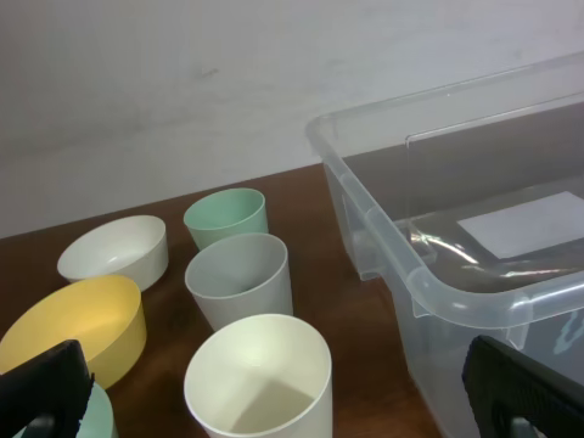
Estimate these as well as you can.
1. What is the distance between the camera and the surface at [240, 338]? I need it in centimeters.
about 23.3 centimeters
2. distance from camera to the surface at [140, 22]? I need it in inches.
about 20.1 inches
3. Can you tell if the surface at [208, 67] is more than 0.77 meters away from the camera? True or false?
false
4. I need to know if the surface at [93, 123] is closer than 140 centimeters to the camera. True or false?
true
